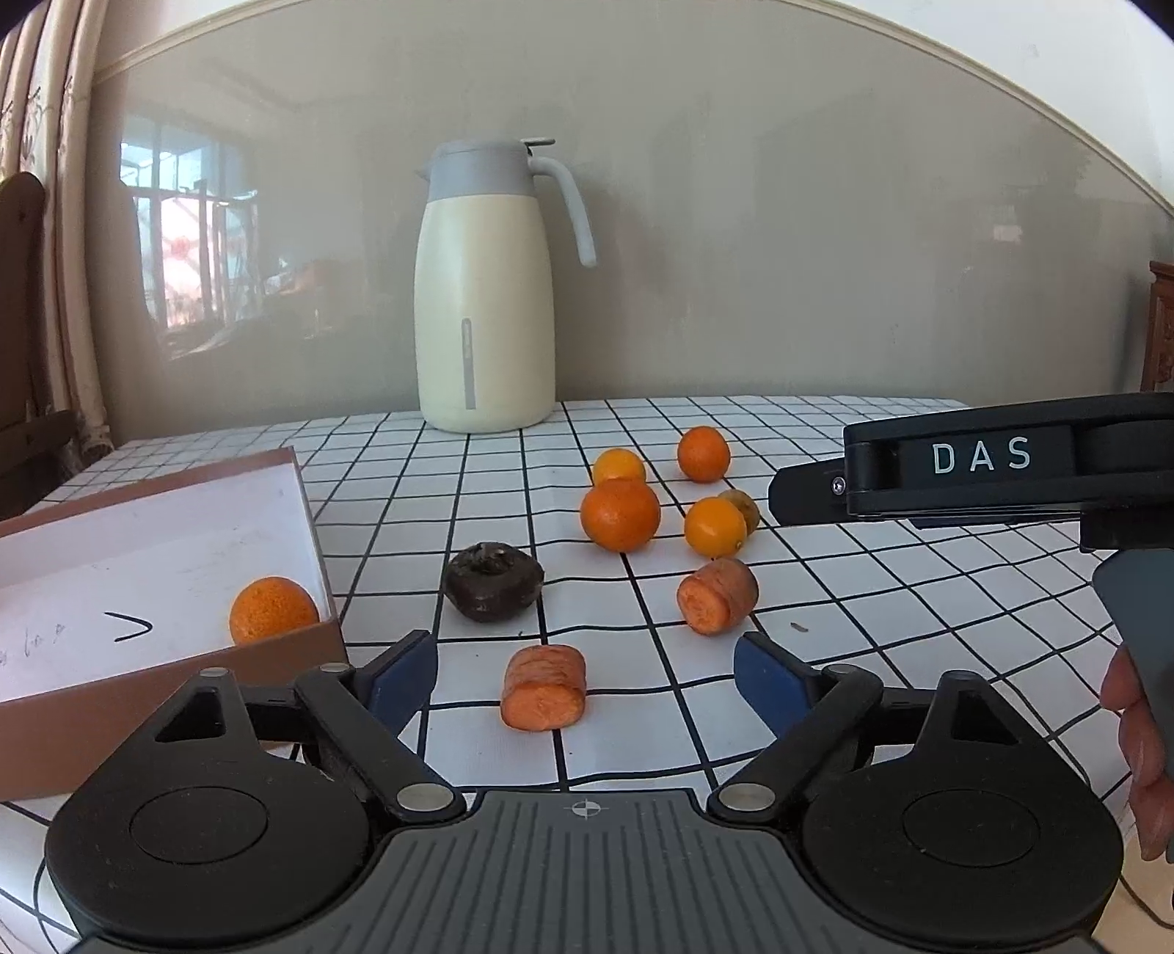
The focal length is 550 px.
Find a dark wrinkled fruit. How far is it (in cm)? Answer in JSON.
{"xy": [491, 581], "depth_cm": 22.5}
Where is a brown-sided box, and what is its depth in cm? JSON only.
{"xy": [119, 584], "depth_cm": 23.3}
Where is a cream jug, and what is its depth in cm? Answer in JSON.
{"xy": [483, 256], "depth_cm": 41.9}
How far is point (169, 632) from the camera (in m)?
0.204
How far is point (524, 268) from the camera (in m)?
0.440
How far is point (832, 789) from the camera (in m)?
0.058
